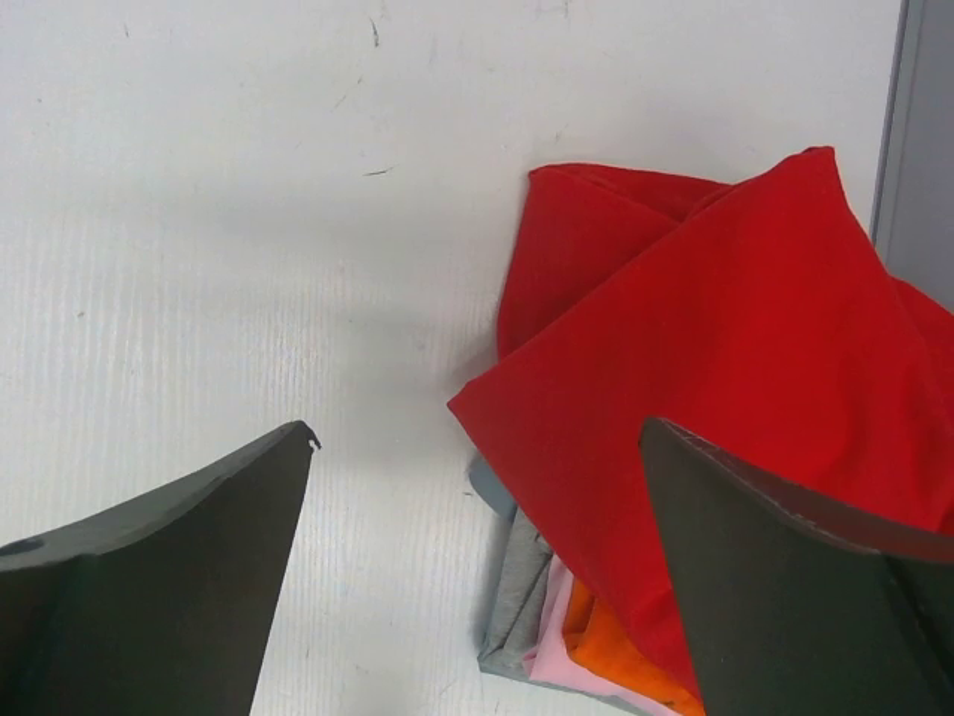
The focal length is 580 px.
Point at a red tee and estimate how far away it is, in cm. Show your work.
Pixel: (746, 343)
Edges: (524, 512), (876, 255)
Apparent size = √((876 − 524)² + (512 − 255)²) = 436 px
Physical size ≈ 17.1 cm
Depth = focal length × physical size / apparent size = 580 × 17.1 / 436 = 22.7 cm
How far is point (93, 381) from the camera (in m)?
0.282
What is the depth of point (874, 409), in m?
0.219
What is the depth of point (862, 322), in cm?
21.4
